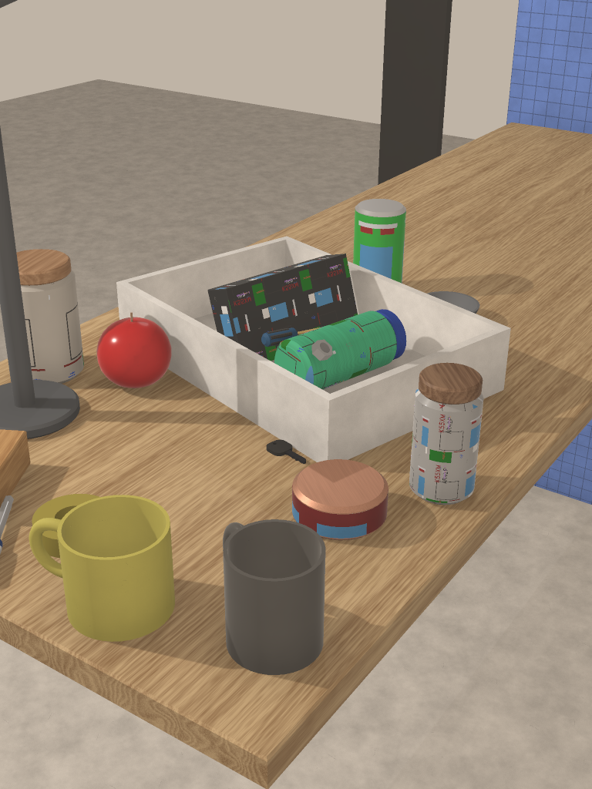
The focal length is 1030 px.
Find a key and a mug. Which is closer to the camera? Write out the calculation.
Key: pixel (283, 450), depth ≈ 101.6 cm
Mug: pixel (117, 582), depth ≈ 75.0 cm
Compare the depths: 75.0 < 101.6
Closer: mug
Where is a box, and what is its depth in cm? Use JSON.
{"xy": [284, 301], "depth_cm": 117.3}
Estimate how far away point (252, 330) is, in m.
1.148
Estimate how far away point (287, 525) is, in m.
0.767
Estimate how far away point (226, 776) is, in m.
1.778
